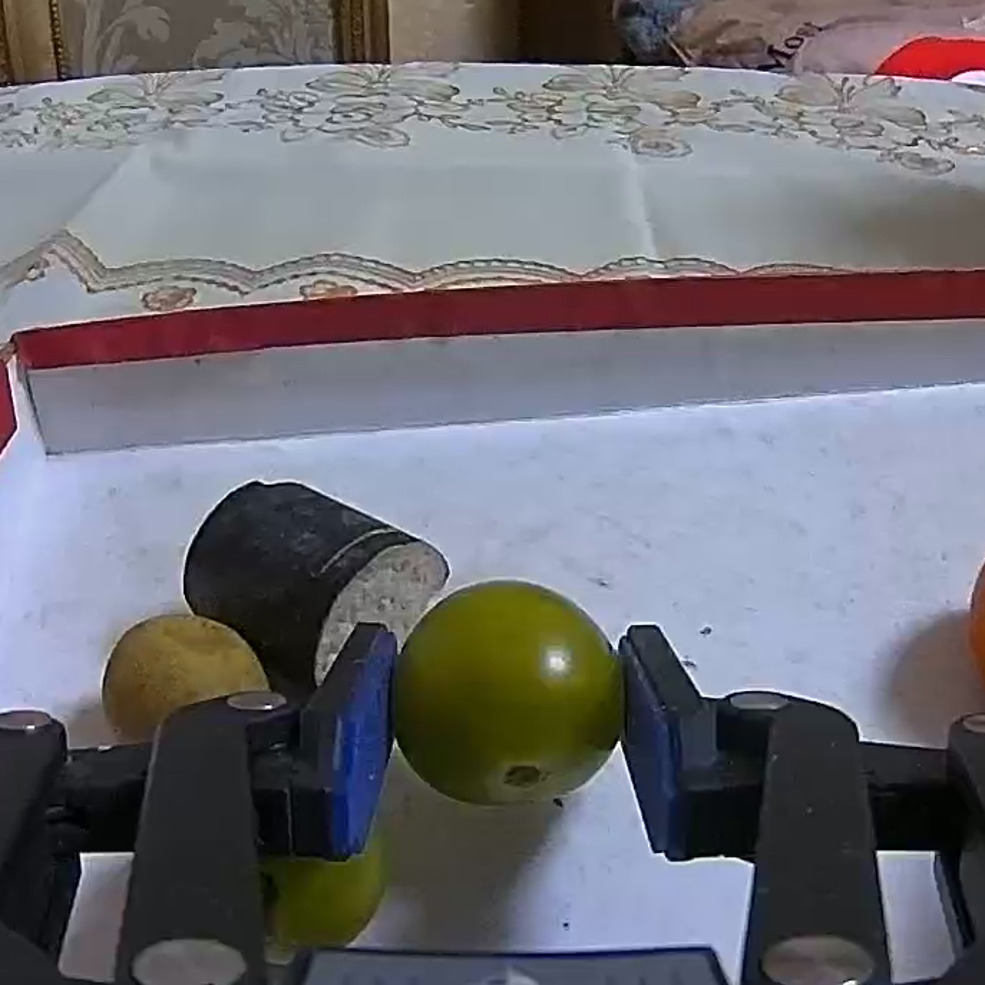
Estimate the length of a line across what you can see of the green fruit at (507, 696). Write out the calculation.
True span ≈ 3.1 cm
Opposite edges: (507, 581), (507, 802)
Apparent span = 802 - 581 = 221 px
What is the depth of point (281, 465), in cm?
25.1
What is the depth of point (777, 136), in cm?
47.4
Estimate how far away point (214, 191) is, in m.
0.406
